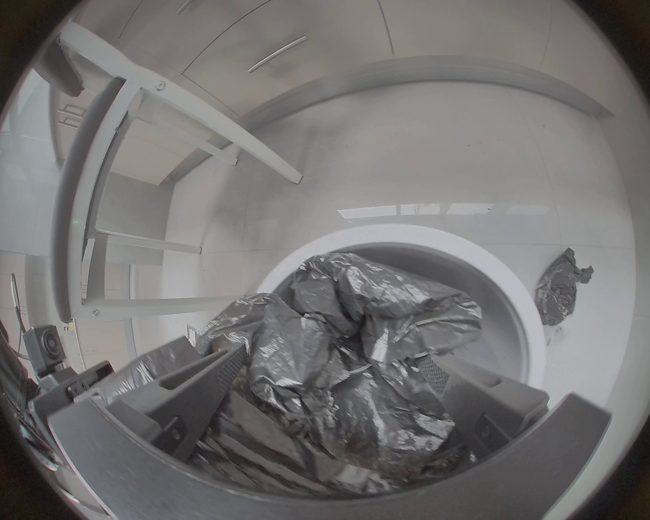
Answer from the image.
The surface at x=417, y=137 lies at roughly 307 millimeters from the camera.
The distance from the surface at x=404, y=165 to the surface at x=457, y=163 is 113 millimeters.
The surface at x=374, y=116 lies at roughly 351 millimeters from the camera.
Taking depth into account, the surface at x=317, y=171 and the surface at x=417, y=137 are 249 millimeters apart.
